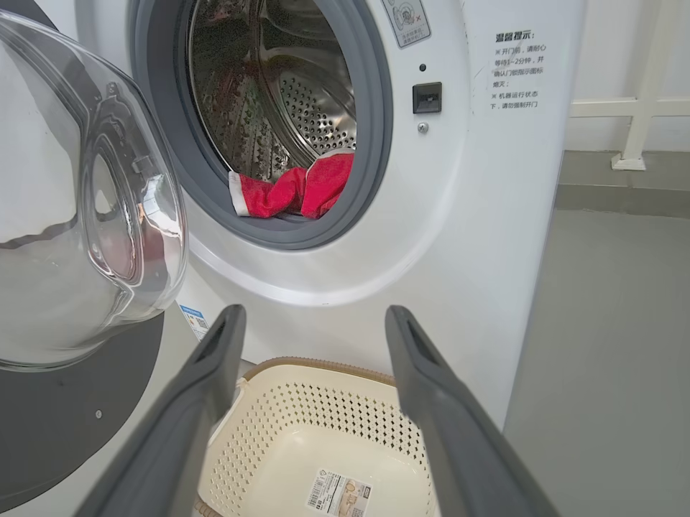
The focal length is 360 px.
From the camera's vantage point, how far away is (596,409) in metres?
0.54

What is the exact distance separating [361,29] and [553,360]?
59.3 cm

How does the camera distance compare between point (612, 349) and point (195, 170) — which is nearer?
point (195, 170)

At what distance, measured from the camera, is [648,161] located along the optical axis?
0.98 meters

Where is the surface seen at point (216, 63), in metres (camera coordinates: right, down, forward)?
(-0.202, -0.310, 0.538)

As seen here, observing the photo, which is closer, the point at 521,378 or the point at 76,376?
the point at 76,376

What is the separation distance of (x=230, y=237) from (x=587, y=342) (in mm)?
623

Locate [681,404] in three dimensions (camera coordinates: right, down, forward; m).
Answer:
(0.474, 0.207, 0.532)

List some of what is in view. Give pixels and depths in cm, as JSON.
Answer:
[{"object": "basket", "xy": [311, 424], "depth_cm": 56.4}]

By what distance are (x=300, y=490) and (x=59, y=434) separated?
0.34m

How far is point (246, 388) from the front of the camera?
49.6 centimetres

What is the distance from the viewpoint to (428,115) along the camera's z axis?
0.990ft

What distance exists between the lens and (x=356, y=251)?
1.384 ft

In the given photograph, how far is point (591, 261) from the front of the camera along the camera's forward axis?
2.674 feet

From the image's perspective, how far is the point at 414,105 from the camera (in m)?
0.30

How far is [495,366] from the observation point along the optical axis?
1.324 ft

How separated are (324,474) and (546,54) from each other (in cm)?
53.9

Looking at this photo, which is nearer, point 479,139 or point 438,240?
point 479,139
